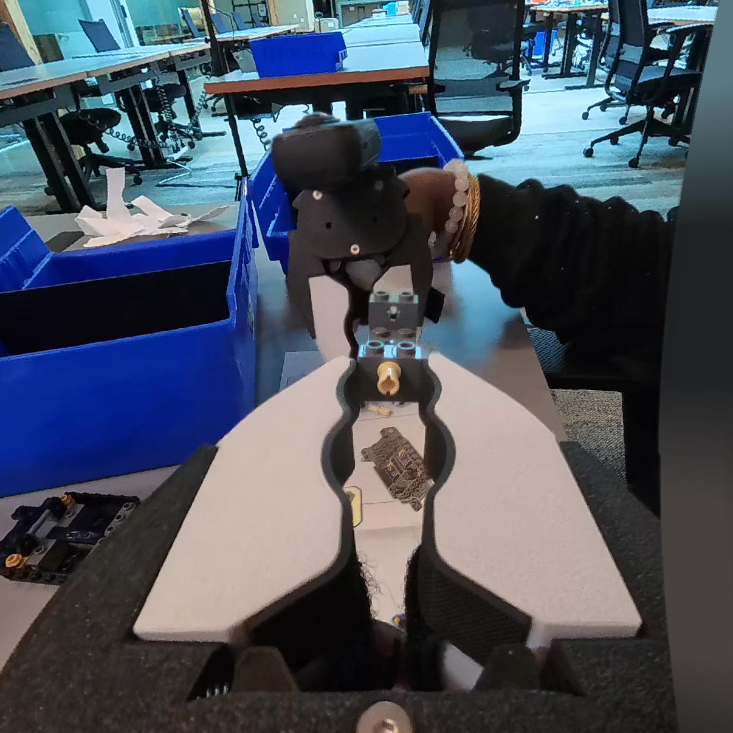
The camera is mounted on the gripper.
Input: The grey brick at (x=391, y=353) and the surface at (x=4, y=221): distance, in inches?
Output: ~18.0 in
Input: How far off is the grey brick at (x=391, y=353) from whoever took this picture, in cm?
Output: ~13.3 cm
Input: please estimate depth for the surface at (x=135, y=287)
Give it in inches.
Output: ~15.1 in
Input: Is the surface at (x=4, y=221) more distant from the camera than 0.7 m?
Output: no
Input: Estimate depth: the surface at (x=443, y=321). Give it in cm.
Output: ~43.7 cm
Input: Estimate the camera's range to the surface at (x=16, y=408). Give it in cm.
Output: ~26.7 cm
